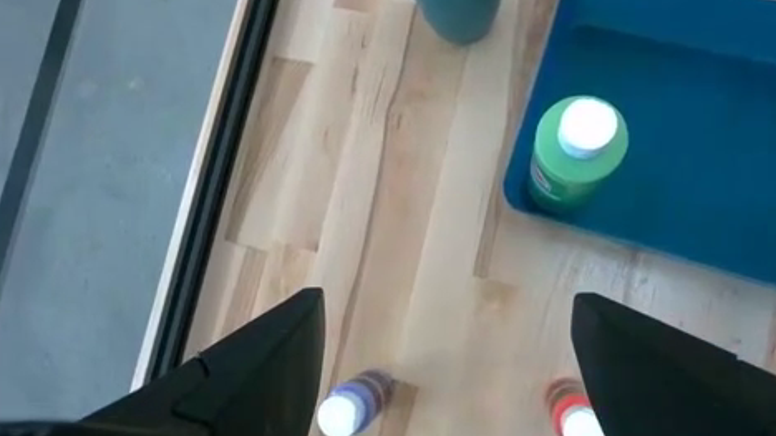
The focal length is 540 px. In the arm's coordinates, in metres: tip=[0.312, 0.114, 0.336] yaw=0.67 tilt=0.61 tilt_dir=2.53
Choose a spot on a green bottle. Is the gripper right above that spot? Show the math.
Green bottle: at (582, 131)
Going straight down, the gripper lands at: (499, 334)
Error right in the picture ≈ 0.052 m
Error up in the picture ≈ 0.096 m
Picture right, in the arm's axes = (cos(yaw), sin(yaw)) = (cos(0.67), sin(0.67)) = (0.784, 0.621)
Picture up, in the arm's axes = (-sin(yaw), cos(yaw)) = (-0.621, 0.784)
Move = error right · picture right + error up · picture up = 0.052 · (0.784, 0.621) + 0.096 · (-0.621, 0.784) = (-0.019, 0.108) m
New position = tip + move = (0.312, 0.114) + (-0.019, 0.108) = (0.293, 0.222) m
Distance to move = √((-0.019)² + 0.108²) = 0.110 m
Lined up (within 0.02 m)? 0.110 ≥ 0.02, so no
